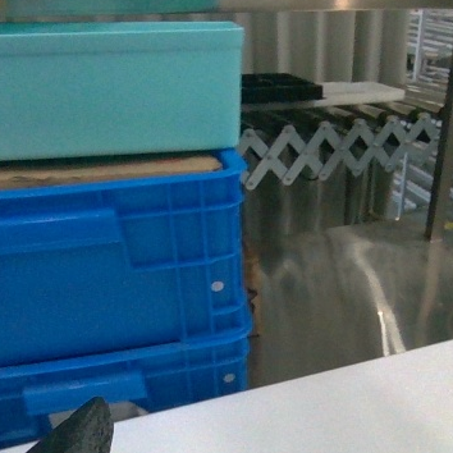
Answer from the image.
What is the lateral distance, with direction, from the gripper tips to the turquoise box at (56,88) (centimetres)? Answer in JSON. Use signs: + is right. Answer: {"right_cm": -18.4}
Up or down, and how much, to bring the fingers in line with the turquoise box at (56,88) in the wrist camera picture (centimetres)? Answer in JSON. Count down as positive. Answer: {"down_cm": -0.5}
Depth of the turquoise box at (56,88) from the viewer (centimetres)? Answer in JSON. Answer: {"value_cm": 40.5}
